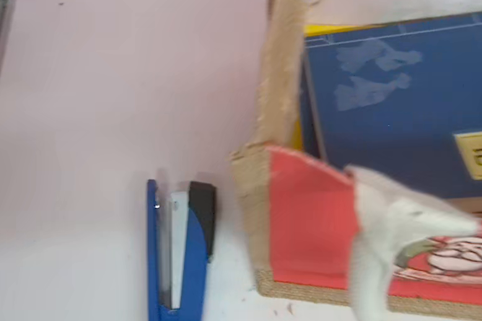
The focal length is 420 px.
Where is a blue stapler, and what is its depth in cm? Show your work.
Location: (183, 224)
Endpoints: (147, 280), (205, 280)
Span in pixels = 205 − 147 = 58 px
True span ≈ 4.6 cm
Distance = focal length × true span ÷ span in pixels = 420 × 4.6 ÷ 58 = 33.3 cm
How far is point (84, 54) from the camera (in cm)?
47.4
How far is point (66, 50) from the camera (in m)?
0.479
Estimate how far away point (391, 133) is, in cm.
25.7
